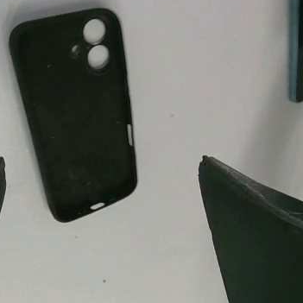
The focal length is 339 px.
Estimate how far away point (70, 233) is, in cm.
27.4
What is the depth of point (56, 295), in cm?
28.8
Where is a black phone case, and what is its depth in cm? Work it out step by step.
Pixel: (73, 114)
Edges: (29, 126), (129, 101)
Size in pixels = sqrt((129 - 29)**2 + (126 - 101)**2) = 103 px
Physical size ~ 7.7 cm
Depth = focal length * physical size / size in pixels = 339 * 7.7 / 103 = 25.3 cm
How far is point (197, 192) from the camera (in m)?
0.330
